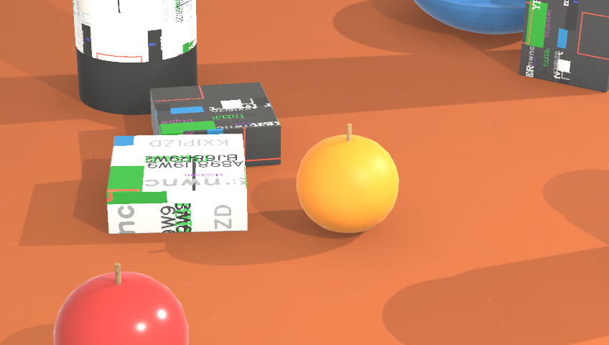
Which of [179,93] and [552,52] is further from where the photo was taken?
[552,52]

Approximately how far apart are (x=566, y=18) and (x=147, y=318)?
1.636 feet

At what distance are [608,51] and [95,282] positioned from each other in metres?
0.502

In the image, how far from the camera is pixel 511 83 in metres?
0.946

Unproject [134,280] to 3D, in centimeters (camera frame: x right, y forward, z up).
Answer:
(-7.8, 56.0, -4.9)

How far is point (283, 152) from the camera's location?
82.3 cm

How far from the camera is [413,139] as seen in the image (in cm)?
84.7

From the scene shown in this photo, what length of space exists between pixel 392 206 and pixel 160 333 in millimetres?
210

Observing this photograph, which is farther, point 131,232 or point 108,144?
point 108,144

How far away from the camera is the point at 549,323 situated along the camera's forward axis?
25.10 inches

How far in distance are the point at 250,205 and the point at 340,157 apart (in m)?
0.084

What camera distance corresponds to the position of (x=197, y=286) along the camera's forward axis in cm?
66.5

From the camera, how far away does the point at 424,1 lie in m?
1.028

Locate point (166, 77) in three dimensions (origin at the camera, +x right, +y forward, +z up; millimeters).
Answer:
(-98, 873, 68)

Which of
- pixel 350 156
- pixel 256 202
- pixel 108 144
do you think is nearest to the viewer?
pixel 350 156

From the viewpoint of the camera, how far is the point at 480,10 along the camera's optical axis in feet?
3.275

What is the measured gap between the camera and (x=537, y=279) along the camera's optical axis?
0.677 m
